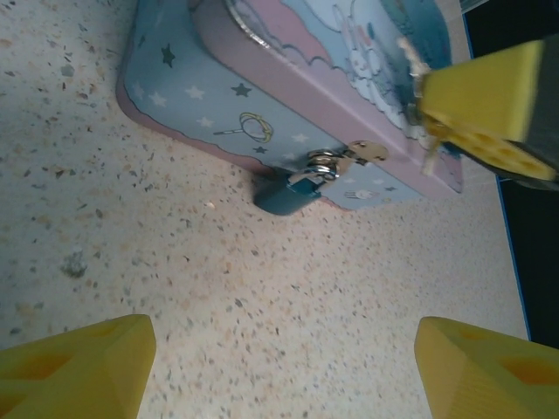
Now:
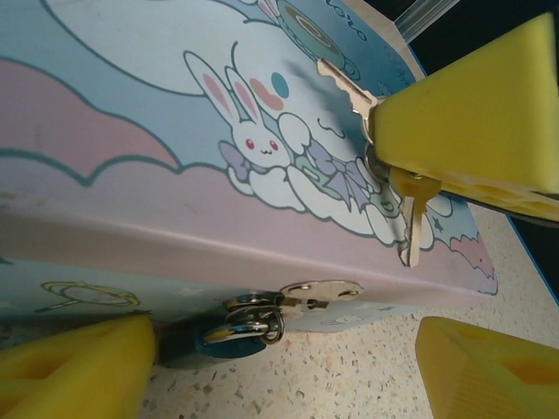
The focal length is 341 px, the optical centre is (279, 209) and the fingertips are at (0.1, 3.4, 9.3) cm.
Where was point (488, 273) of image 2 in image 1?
[458, 180]
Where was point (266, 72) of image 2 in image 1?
[365, 21]
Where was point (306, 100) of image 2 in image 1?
[381, 43]
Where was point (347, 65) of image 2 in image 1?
[407, 21]
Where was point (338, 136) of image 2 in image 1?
[393, 69]
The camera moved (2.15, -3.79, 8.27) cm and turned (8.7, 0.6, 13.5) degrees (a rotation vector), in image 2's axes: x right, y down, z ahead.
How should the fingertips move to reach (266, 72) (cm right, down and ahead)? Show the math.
Same point in image 1: (365, 21)
Lens distortion: small
Corrected for the turn = (365, 21) rotated by (-8.7, -0.6, -13.5) degrees = (318, 71)
Disparity in x = 318 - 266 = 52 px
Pixels from centre = 318 - 279 = 39 px
Depth = (focal length * move right - pixels from centre * move ahead) / disparity = (341 * 2.15 - 39 * 8.27) / 52 = (733.15 - 322.53) / 52 = 410.62 / 52 = 7.9 cm
Right of the camera = (x - centre x) * depth / focal length = (266 - 279) * 7.9 / 341 = -0.3 cm
Down from the camera = (y - centre y) * depth / focal length = (72 - 209) * 7.9 / 341 = -3.2 cm
From the fingertips = (right, down, depth) - fingertips = (-0.3, -3.2, 7.9) - (0.1, 3.4, 9.3) = (-0.4, -6.6, -1.4) cm
Between the fingers? no
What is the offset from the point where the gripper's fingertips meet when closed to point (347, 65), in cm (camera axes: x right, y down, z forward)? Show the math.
Same point in image 1: (407, 21)
Lens distortion: small
Corrected for the turn = (407, 21) rotated by (-8.7, -0.6, -13.5) degrees = (356, 62)
Disparity in x = 356 - 347 = 9 px, too small to triangulate
Estimated depth ≈ 11.4 cm
Right of the camera = (x - centre x) * depth / focal length = (347 - 279) * 11.4 / 341 = 2.3 cm
Down from the camera = (y - centre y) * depth / focal length = (65 - 209) * 11.4 / 341 = -4.8 cm
From the fingertips = (right, down, depth) - fingertips = (2.3, -4.8, 11.4) - (0.1, 3.4, 9.3) = (2.2, -8.2, 2.1) cm
Between the fingers? no
